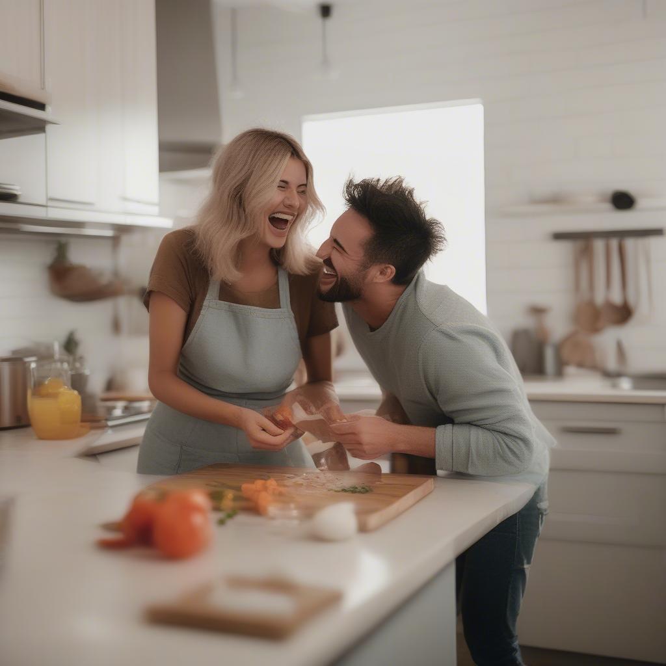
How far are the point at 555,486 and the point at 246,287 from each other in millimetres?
1618

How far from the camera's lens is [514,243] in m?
3.48

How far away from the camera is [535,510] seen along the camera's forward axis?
1733 millimetres

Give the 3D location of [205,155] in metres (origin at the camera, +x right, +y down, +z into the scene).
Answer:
(-0.54, -0.75, 3.29)

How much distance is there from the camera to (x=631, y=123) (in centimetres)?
330

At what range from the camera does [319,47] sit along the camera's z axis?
3816 mm

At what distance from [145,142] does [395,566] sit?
2384mm

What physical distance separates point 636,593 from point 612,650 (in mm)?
231

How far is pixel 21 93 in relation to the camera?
2.15 meters

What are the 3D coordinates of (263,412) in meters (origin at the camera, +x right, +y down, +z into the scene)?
(-0.16, 0.18, 1.79)

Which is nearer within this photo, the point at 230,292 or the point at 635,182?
the point at 230,292

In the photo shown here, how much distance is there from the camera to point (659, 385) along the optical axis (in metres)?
3.15

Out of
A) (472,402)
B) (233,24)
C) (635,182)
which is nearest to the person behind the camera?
(472,402)

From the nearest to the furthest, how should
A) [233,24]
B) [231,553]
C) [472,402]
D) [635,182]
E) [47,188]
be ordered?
[231,553] → [472,402] → [47,188] → [635,182] → [233,24]

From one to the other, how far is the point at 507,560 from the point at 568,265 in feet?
6.62

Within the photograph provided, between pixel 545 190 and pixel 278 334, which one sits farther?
pixel 545 190

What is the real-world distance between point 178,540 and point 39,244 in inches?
85.7

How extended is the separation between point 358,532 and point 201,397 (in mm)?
681

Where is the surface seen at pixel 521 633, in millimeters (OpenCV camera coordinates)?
(704, 1125, 2908)

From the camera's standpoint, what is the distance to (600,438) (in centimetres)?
283

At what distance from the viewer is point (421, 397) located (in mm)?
1637

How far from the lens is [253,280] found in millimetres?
1876

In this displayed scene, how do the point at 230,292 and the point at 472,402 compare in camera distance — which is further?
the point at 230,292
